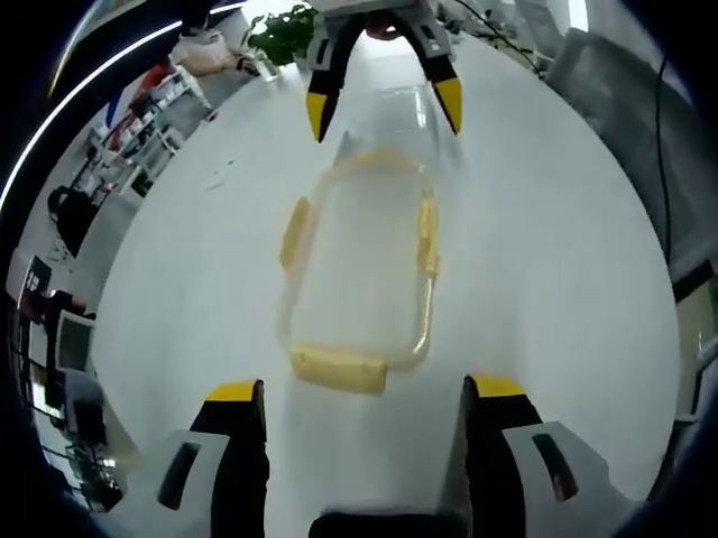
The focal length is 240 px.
I'd like the distance from the camera to the container at pixel (359, 275). Report lengths in cm. Answer: 17.0 centimeters
distance camera the point at (423, 82)
Report lengths in cm. Answer: 30.3 centimeters
How far is the point at (462, 415) from where the picture was taken? Report lengths in cm. Answer: 11.1 centimeters
What depth does the camera see the point at (415, 139) at? Report lengths in cm. Answer: 22.6 centimeters
Tell me the distance from the viewpoint to the point at (385, 83). Report lengths in cm. Answer: 33.0 centimeters
What's the depth of the point at (186, 294) in this frame? Report lengths in cm. Answer: 21.9 centimeters
What's the distance to the point at (440, 238) from the camera position? Report lengths in cm. Answer: 16.6 centimeters
Tell me the distance between the container at pixel (359, 275) and the point at (385, 83). Report lengths in cm. Answer: 37.6 centimeters
